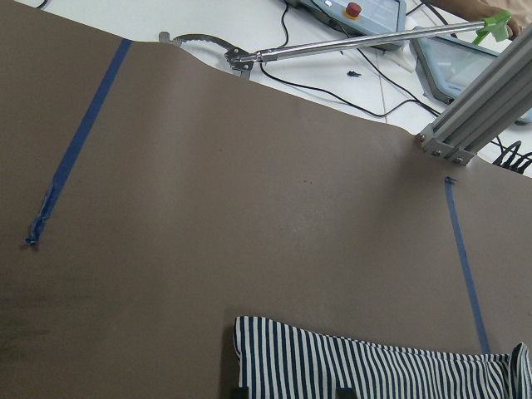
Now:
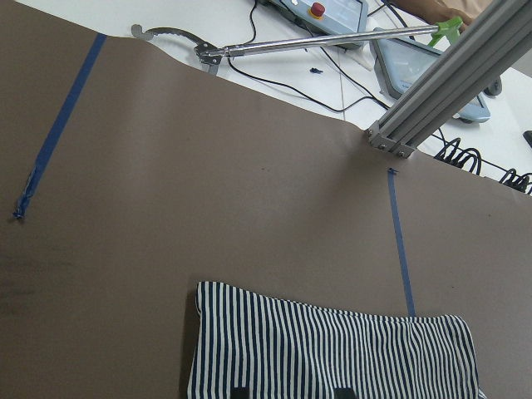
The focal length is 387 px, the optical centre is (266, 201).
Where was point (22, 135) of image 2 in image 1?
[38, 150]
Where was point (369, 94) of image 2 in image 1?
[412, 97]
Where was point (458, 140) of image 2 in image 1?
[517, 144]
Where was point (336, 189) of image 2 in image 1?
[388, 203]
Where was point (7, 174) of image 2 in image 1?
[21, 194]
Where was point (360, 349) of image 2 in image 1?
[429, 395]
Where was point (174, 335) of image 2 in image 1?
[210, 382]
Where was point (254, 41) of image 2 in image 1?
[287, 44]
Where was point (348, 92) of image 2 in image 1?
[389, 96]
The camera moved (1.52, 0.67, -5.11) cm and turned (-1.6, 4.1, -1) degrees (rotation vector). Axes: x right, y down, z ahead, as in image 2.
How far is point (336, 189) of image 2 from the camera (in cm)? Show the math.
Match in image 1: (388, 203)
Lens distortion: small
With the camera's turn undone = (388, 203) rotated by (1.6, -4.1, 1) degrees = (358, 194)
Disparity in x = 358 - 336 = 22 px
Pixels from centre = 358 - 266 = 92 px
Depth = (focal length * move right - pixels from centre * move ahead) / disparity = (387 * 1.52 - 92 * (-5.11)) / 22 = (588.24 - (-470.12)) / 22 = 1058.36 / 22 = 48.1 cm
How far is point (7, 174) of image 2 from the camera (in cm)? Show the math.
Match in image 1: (21, 194)
Lens distortion: small
With the camera's turn undone = (21, 194) rotated by (1.6, -4.1, 1) degrees = (-20, 178)
Disparity in x = -20 - 7 = -27 px
Pixels from centre = -20 - 266 = -286 px
Depth = (focal length * move right - pixels from centre * move ahead) / disparity = (387 * 1.52 - (-286) * (-5.11)) / (-27) = (588.24 - 1461.46) / (-27) = -873.22 / (-27) = 32.3 cm
